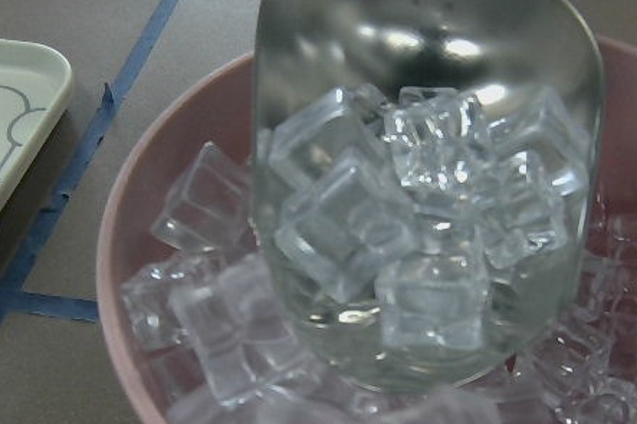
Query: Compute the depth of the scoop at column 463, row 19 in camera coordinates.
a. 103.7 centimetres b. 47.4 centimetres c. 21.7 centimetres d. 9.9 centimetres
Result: c
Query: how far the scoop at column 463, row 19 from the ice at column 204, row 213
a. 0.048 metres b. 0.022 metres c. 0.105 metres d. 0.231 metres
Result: c
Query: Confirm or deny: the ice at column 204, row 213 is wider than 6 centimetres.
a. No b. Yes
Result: a
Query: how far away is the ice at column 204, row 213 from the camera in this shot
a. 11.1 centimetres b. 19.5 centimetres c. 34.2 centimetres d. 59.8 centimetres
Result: b
